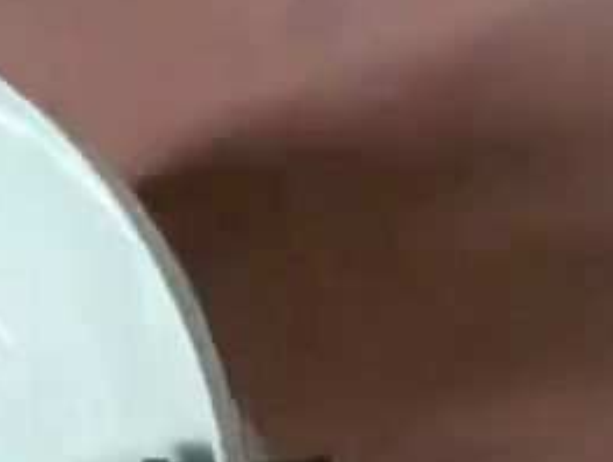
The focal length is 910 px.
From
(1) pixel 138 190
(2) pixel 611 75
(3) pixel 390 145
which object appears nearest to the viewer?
(2) pixel 611 75

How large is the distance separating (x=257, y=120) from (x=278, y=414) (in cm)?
20.4

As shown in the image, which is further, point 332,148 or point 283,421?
point 283,421

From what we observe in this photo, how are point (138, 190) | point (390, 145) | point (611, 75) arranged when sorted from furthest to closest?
1. point (138, 190)
2. point (390, 145)
3. point (611, 75)

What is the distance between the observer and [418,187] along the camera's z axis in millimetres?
545

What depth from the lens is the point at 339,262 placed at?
22.65 inches

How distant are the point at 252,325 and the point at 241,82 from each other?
0.536ft

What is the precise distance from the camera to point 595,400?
54.7 centimetres

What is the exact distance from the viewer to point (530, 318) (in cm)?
54.5

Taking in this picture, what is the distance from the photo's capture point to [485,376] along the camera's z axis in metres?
0.57

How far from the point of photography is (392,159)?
1.788ft

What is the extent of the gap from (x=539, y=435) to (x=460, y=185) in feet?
0.55

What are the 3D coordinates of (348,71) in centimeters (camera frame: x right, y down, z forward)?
(2.5, -9.5, 53.8)

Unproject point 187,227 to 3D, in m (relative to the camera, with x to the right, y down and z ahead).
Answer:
(-0.080, -0.002, 0.605)

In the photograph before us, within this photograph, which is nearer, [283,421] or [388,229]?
[388,229]

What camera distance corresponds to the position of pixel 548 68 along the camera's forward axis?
501 millimetres

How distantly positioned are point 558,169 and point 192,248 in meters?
0.24

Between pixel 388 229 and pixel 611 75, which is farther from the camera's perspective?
pixel 388 229

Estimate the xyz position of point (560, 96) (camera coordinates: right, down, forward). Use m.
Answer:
(0.141, -0.075, 0.503)

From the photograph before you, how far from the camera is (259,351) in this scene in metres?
0.61

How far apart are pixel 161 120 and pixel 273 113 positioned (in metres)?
0.08

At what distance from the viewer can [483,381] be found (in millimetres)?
567

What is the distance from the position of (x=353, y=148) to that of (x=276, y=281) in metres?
0.10
